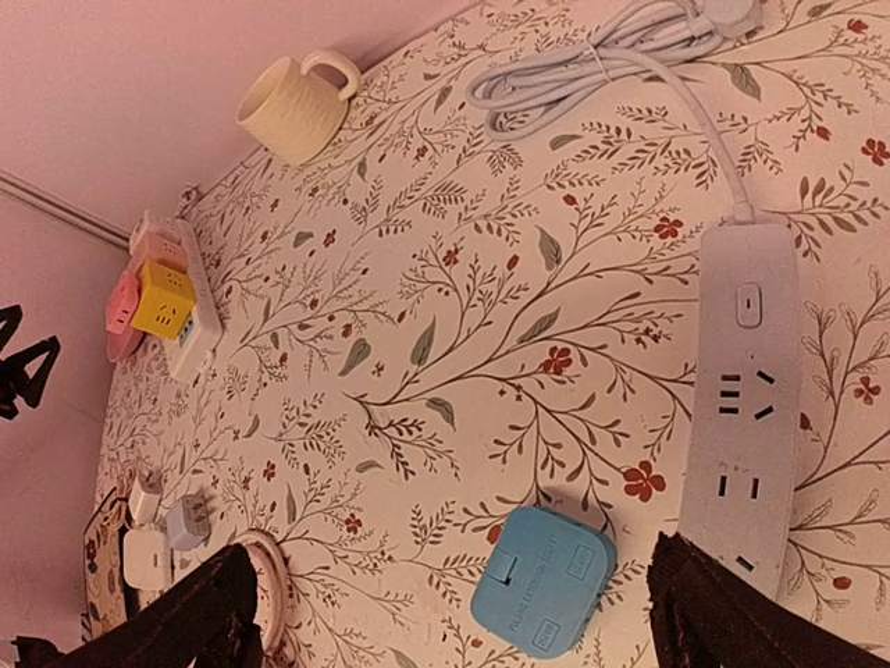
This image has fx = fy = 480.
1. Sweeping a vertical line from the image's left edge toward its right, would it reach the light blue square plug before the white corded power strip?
yes
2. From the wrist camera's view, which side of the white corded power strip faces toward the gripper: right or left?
left
